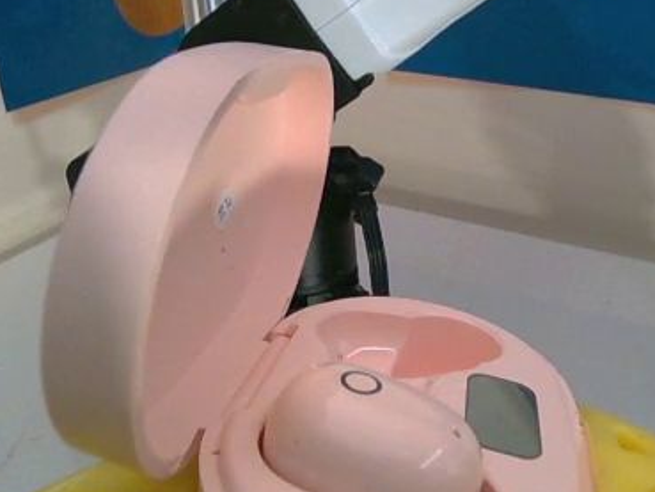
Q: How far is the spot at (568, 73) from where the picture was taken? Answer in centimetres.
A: Roughly 66.2cm.
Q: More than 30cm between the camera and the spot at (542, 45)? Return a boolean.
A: True
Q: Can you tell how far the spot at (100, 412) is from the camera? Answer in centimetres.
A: Around 7.0cm.
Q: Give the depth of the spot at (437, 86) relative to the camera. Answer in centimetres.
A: 74.5cm, roughly.
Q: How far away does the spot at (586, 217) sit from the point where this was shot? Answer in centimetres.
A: Roughly 71.6cm from the viewpoint.
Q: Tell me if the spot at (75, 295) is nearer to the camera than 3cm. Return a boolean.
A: False
